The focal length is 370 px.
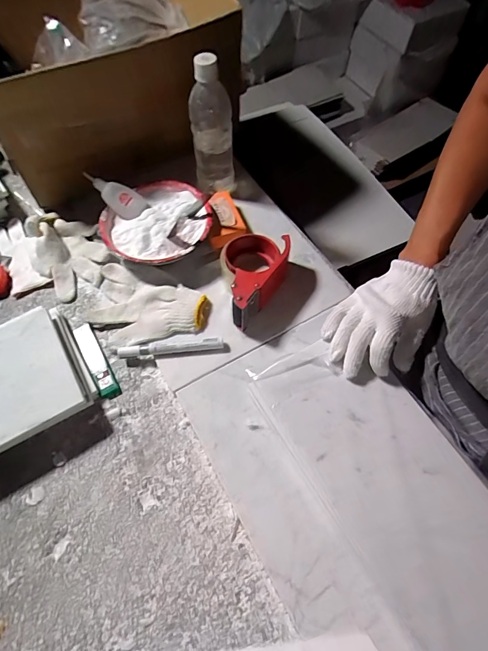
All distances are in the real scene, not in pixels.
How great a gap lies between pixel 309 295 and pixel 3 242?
0.516m

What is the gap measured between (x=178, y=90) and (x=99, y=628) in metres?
0.776

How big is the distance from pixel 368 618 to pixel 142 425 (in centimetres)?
32.8

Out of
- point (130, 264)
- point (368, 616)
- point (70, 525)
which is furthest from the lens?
point (130, 264)

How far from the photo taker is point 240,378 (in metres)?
0.501

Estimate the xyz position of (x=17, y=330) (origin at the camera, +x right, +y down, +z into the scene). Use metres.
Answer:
(-0.301, 0.007, 0.488)

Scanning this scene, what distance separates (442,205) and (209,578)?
496 mm

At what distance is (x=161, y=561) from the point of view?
40.9 centimetres

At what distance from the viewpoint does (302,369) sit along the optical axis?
456 millimetres

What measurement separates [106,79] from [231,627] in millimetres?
733

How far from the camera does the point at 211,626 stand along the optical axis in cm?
38.2

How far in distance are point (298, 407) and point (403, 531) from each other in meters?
0.159

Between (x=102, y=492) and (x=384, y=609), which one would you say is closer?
(x=384, y=609)

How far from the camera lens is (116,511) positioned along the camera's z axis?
1.419 feet

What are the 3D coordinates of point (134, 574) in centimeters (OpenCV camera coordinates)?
(-12.0, 27.3, 40.3)

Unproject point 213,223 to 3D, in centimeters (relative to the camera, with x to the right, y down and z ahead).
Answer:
(-4.7, -15.9, 57.2)

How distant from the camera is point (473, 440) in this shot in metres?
0.395

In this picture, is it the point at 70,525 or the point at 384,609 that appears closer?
the point at 384,609

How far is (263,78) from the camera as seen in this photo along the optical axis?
1.475 metres

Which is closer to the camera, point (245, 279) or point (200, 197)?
point (245, 279)

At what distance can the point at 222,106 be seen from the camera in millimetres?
548

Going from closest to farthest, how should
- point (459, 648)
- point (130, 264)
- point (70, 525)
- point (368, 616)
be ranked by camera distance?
point (459, 648), point (368, 616), point (70, 525), point (130, 264)

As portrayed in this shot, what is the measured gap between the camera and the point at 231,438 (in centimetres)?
46.3
